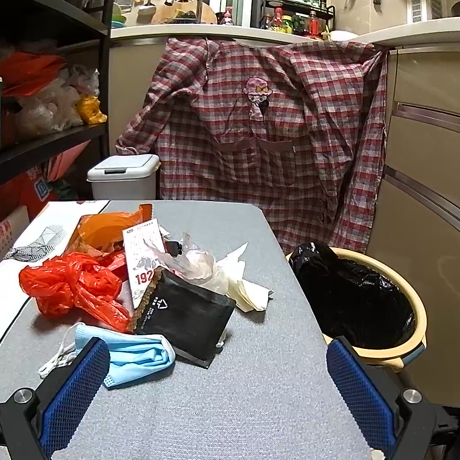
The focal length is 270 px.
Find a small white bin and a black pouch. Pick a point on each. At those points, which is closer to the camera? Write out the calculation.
Small white bin: pixel (121, 176), depth ≈ 69.8 cm
Black pouch: pixel (178, 310), depth ≈ 25.9 cm
Comparison: 25.9 < 69.8
Answer: black pouch
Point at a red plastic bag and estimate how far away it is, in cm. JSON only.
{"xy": [69, 279], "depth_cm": 26.3}
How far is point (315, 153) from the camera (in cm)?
67.7
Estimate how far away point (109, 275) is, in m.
0.28
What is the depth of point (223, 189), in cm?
99.8
